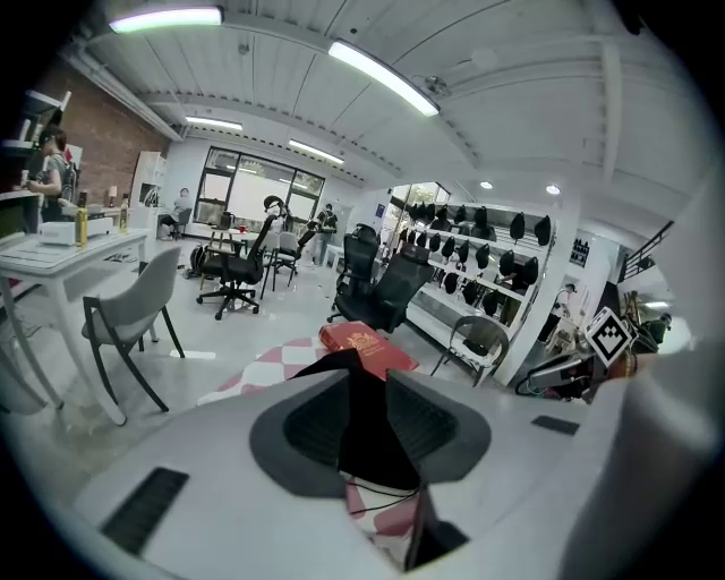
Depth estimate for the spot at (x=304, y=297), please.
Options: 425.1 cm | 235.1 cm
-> 235.1 cm
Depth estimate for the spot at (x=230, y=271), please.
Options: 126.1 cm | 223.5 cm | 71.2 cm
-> 126.1 cm
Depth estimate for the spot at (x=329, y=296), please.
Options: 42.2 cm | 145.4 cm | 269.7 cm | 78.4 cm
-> 269.7 cm
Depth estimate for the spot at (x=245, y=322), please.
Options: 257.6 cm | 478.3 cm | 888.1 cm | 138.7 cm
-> 138.7 cm
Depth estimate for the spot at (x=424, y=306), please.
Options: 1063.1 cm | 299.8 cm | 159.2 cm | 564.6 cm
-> 299.8 cm
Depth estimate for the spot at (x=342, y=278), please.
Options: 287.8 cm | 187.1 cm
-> 187.1 cm
